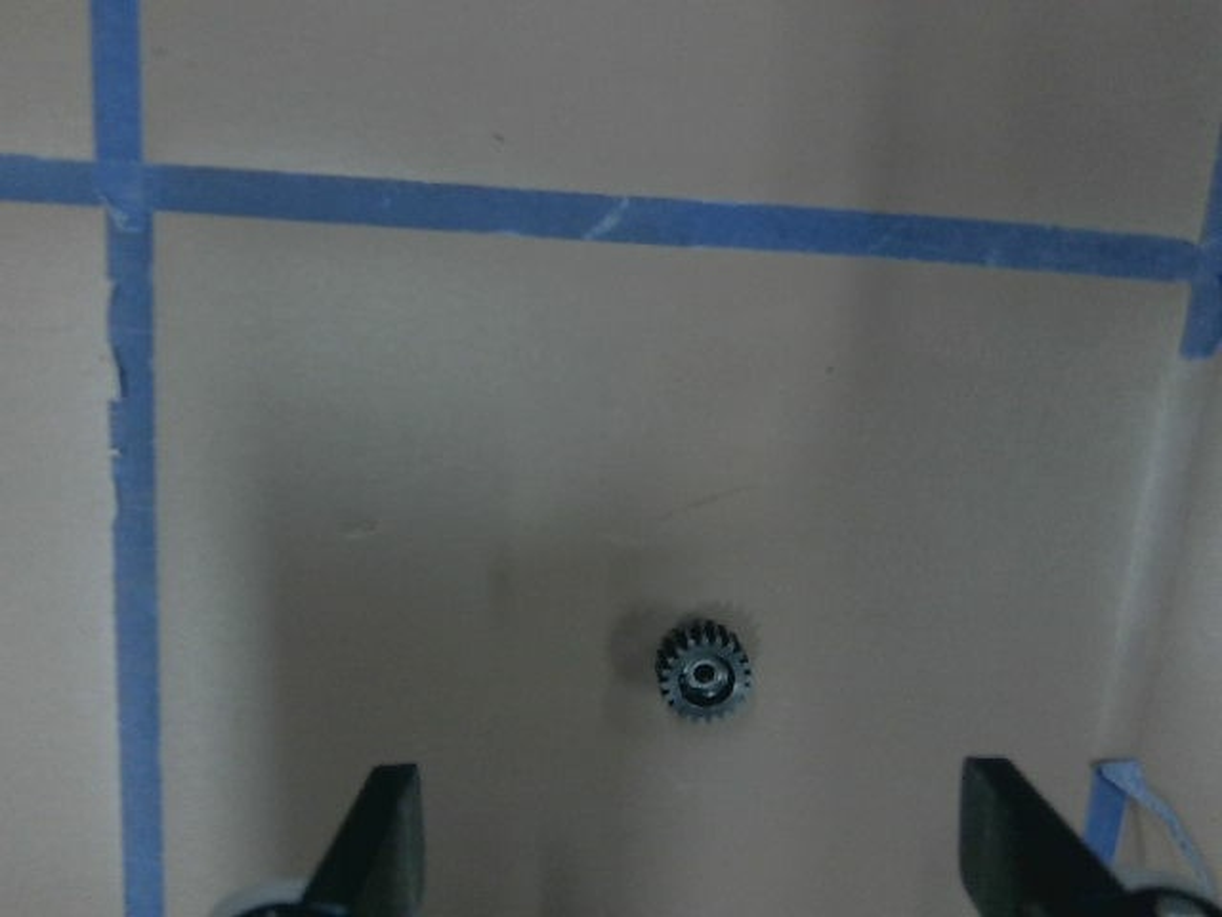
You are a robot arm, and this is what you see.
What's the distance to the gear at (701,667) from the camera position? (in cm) Roughly 21.0 cm
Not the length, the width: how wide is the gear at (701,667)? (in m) Roughly 0.022 m
